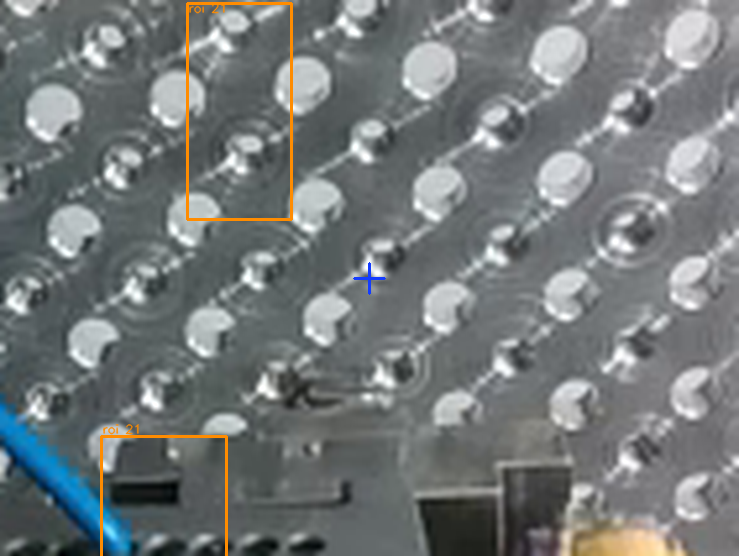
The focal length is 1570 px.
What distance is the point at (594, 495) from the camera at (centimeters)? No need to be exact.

28 cm.

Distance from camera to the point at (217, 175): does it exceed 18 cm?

Yep.

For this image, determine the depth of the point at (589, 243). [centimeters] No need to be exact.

26 cm.

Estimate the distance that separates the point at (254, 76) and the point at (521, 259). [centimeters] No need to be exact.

5 cm.

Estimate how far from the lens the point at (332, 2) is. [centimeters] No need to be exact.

25 cm.

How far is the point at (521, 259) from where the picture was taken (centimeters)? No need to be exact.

26 cm.

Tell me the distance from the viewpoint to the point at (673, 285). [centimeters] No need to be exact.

26 cm.

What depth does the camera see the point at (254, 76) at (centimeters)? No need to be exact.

25 cm.

